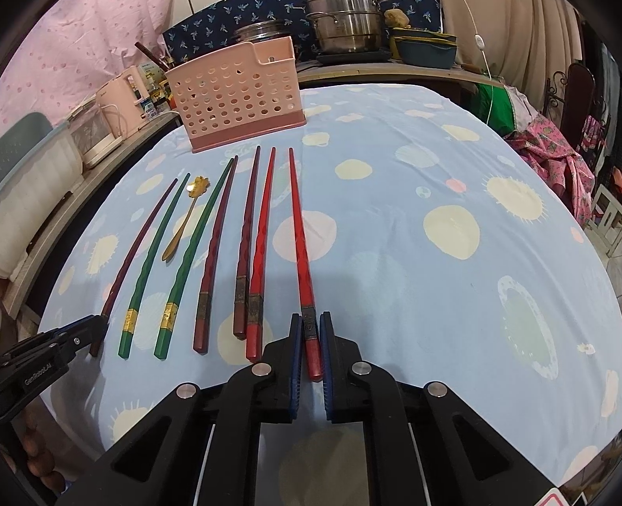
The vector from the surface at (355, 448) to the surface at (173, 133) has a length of 0.657 m.
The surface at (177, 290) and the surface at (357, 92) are 0.493 m apart.
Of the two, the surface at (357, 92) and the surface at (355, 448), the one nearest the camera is the surface at (355, 448).
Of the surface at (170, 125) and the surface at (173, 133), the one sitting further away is the surface at (170, 125).
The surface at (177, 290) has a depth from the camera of 0.156 m.
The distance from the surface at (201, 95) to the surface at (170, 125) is 0.471 m.
